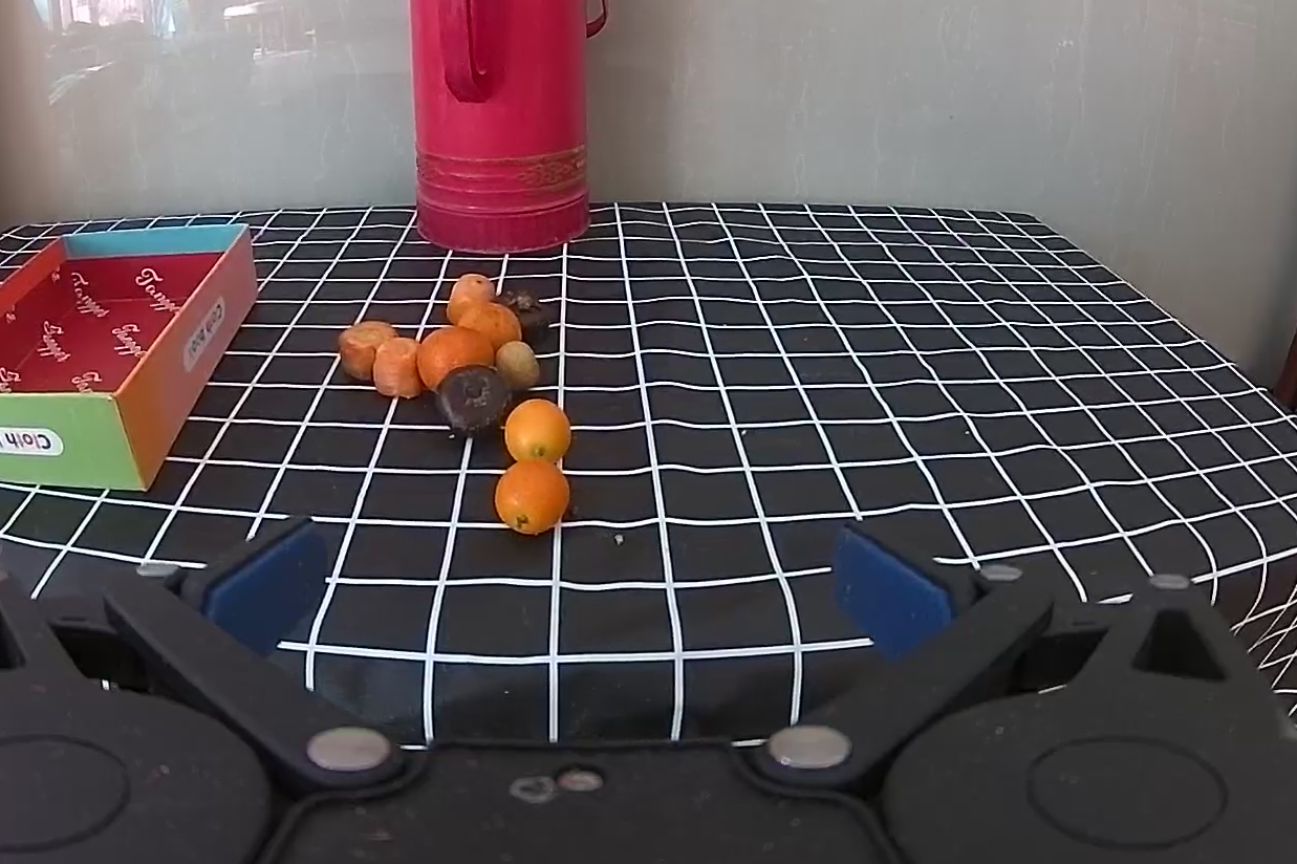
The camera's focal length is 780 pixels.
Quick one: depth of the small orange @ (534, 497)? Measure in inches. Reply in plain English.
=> From the viewpoint of this photo, the small orange @ (534, 497) is 12.5in away.
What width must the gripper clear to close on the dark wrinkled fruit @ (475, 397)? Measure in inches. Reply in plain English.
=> The dark wrinkled fruit @ (475, 397) is roughly 1.4in across.
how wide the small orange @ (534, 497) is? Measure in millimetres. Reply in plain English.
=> The width across the small orange @ (534, 497) works out to 31mm.
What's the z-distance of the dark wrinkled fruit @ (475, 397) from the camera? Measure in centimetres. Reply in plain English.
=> The dark wrinkled fruit @ (475, 397) is at a depth of 38.5cm.
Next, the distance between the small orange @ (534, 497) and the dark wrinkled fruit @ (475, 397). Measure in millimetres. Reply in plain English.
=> The dark wrinkled fruit @ (475, 397) lies at a distance from the small orange @ (534, 497) of about 83mm.
